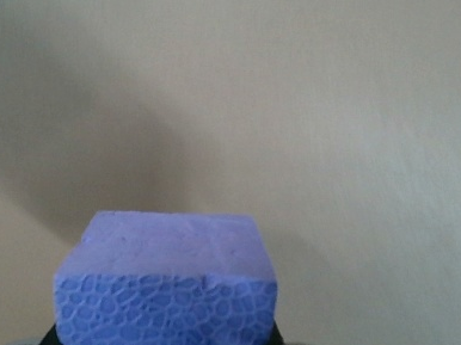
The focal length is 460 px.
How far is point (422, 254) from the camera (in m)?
0.235
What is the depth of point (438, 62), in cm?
21.5
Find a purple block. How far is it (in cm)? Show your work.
Location: (165, 296)
Edges: (57, 325), (271, 325)
Apparent size = 271 - 57 = 214 px
Real size ~ 5.7 cm
Distance from the camera = focal length * real size / apparent size = 460 * 5.7 / 214 = 12.3 cm
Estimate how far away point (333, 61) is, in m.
0.217
